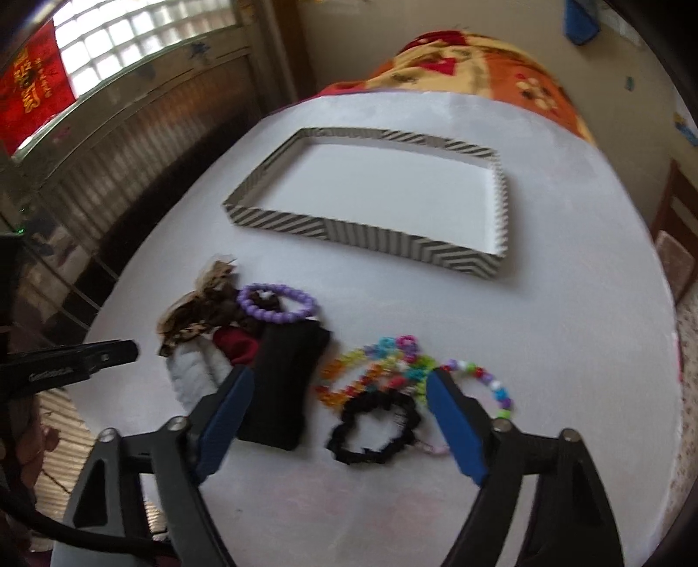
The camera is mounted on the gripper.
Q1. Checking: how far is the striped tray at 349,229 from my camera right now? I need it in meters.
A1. Its depth is about 0.264 meters.

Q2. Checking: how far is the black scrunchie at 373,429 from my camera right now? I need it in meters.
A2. Its depth is about 0.186 meters.

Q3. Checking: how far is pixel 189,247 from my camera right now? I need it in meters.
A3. Its depth is about 0.330 meters.

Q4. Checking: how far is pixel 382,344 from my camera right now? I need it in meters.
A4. Its depth is about 0.218 meters.

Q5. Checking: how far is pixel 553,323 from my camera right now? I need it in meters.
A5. Its depth is about 0.202 meters.

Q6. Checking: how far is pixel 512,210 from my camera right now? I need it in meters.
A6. Its depth is about 0.287 meters.

